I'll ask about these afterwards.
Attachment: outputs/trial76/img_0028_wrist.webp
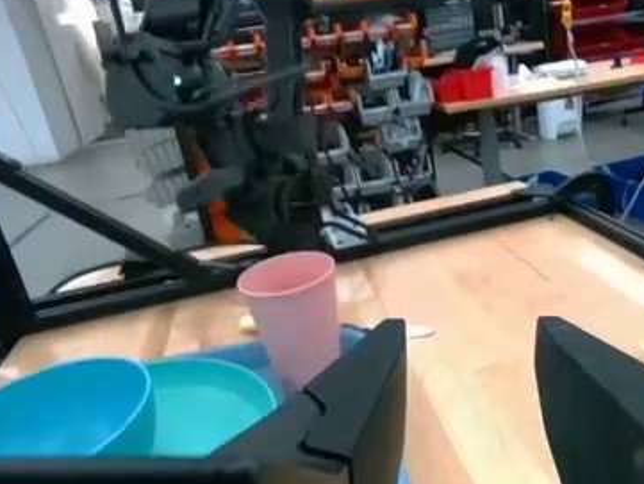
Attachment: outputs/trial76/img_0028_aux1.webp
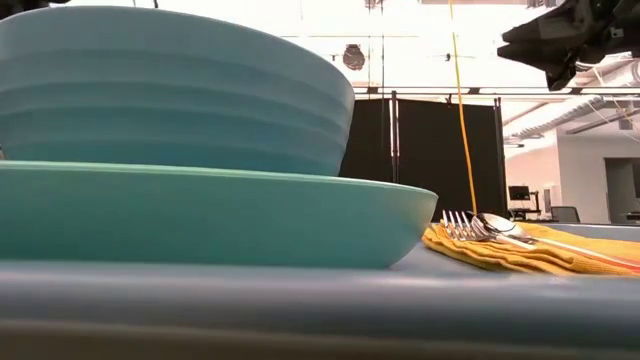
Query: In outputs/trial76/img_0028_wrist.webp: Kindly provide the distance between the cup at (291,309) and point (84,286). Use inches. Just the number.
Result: 17.7
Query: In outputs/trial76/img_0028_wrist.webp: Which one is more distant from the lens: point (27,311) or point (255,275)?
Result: point (27,311)
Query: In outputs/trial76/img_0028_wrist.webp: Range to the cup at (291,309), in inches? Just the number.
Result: 18.5
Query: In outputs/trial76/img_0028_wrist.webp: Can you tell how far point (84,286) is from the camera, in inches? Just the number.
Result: 32.1
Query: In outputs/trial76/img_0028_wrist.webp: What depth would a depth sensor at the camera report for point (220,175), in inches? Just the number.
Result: 21.4
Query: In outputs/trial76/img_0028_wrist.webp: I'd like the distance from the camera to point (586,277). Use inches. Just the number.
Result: 23.5
